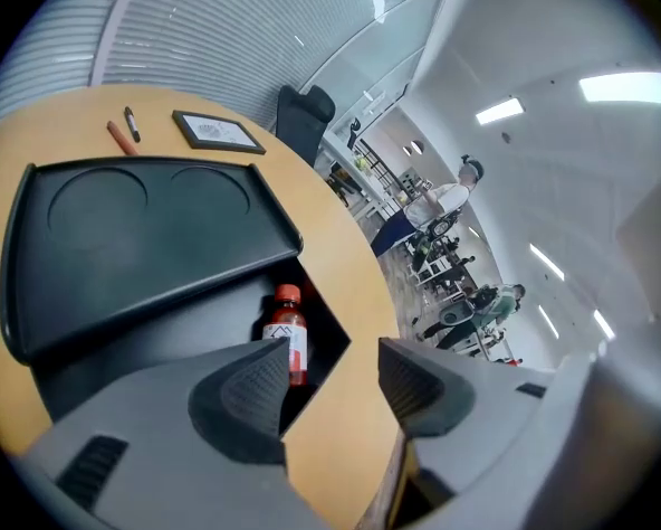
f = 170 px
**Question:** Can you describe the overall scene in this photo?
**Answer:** A gripper with two dark-padded jaws reaches over a light wooden table, where a small red-capped bottle sits in a black box with a black tray-like piece beside it. A frame and two pen-like objects lie farther back on the table. Beyond it is a bright indoor space with white walls, ceiling lights and people in the background.

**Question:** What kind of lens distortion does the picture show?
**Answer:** Strong fisheye curving

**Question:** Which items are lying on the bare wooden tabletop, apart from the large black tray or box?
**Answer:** A picture frame and two pen-like objects

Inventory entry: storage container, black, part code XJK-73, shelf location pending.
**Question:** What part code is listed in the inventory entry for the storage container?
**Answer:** XJK-73

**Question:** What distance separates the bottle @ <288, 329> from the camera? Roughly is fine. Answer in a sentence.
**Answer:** The camera is separated from the bottle @ <288, 329> by 15 centimetres.

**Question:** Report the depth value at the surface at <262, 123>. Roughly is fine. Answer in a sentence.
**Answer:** Seen from the camera, the surface at <262, 123> lies at a depth of 83 centimetres.

